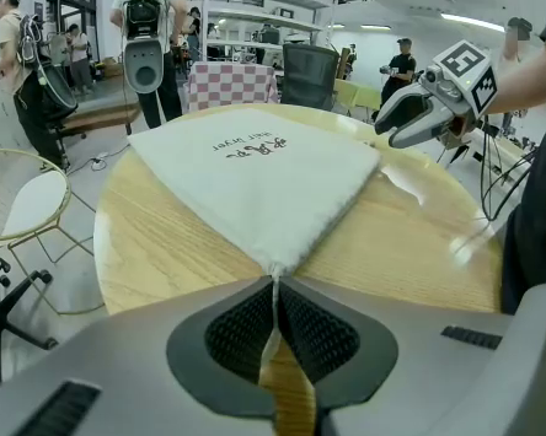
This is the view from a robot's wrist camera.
(1) Which would the camera see as farther away: point <352, 55> or point <265, 197>?
Solution: point <352, 55>
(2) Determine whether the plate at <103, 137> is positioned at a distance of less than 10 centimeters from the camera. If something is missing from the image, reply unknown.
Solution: unknown
(3) Can the camera see the bag right now?
Solution: Yes.
